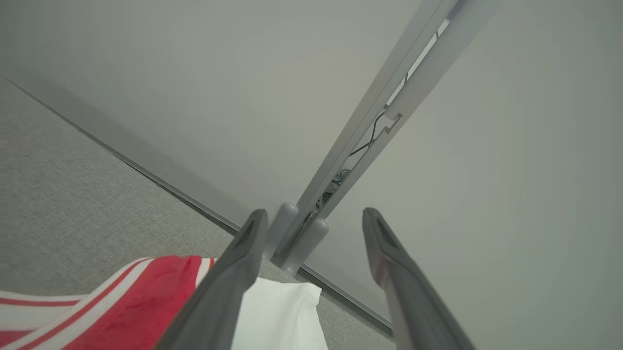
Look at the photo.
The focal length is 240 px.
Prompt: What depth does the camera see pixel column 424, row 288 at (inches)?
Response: 2.6

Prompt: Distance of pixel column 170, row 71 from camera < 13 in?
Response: no

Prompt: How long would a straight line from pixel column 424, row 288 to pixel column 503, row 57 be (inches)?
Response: 13.5

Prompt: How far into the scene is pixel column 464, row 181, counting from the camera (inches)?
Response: 14.1

